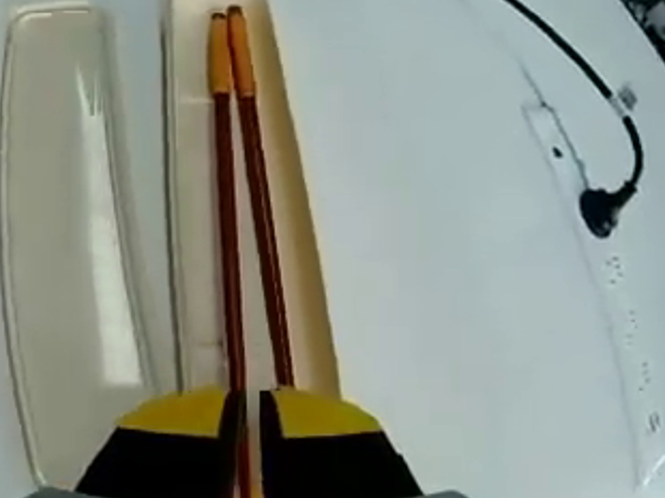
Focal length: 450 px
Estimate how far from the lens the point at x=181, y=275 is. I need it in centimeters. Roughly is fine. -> 16cm
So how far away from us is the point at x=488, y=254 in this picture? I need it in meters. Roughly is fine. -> 0.23m
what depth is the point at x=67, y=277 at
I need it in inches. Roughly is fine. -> 6in
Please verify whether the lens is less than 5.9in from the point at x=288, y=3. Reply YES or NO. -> NO
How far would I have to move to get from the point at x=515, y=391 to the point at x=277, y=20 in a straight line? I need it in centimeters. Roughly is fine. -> 24cm
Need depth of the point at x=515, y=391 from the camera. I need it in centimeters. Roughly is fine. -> 21cm
